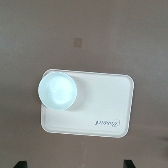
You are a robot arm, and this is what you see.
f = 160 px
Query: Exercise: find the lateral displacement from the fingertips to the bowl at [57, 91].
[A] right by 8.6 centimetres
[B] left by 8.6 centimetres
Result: [B] left by 8.6 centimetres
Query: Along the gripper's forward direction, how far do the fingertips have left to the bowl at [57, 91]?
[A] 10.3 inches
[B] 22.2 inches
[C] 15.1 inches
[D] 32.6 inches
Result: [C] 15.1 inches
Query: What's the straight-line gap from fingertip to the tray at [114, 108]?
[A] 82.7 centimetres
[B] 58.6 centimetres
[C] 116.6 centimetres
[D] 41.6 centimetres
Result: [D] 41.6 centimetres
